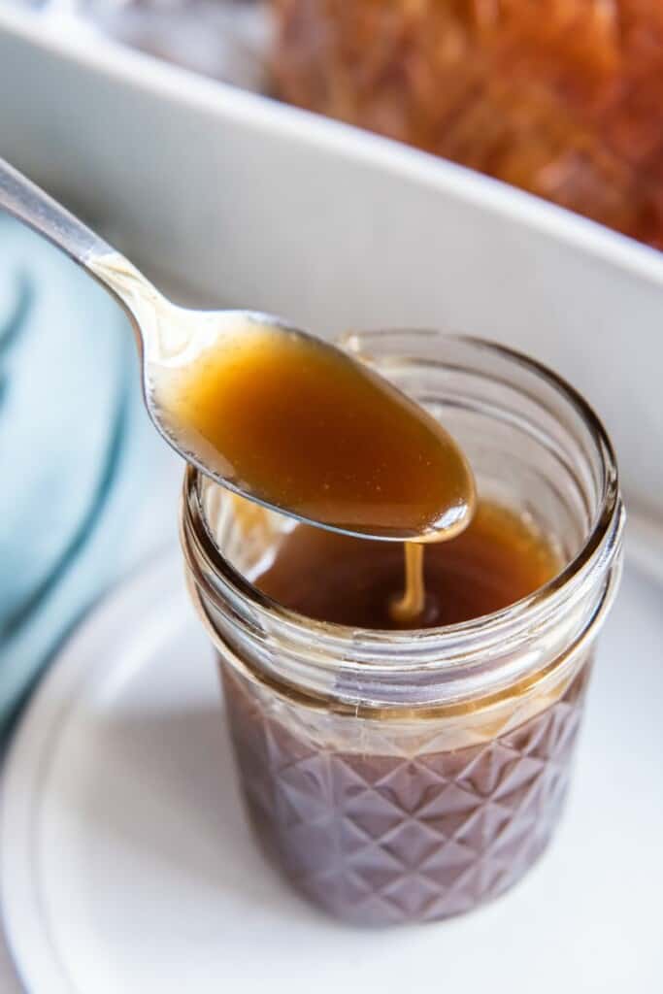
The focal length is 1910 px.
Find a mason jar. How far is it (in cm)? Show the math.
Position in the image: (431, 701)
Edge pixels: (340, 915), (519, 355)
Size in the image = sqrt((519 - 340)^2 + (915 - 355)^2) = 588 px
True size ≈ 10.1 cm
Depth = focal length * true size / size in the image = 1910 * 10.1 / 588 = 32.8 cm
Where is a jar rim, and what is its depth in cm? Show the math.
Position in the image: (472, 627)
Edge pixels: (210, 591), (618, 490)
Size in the image = sqrt((618 - 210)^2 + (591 - 490)^2) = 420 px
True size ≈ 6.6 cm
Depth = focal length * true size / size in the image = 1910 * 6.6 / 420 = 30.0 cm
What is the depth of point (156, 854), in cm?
35.7
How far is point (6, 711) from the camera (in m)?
0.38
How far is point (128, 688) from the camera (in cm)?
38.3
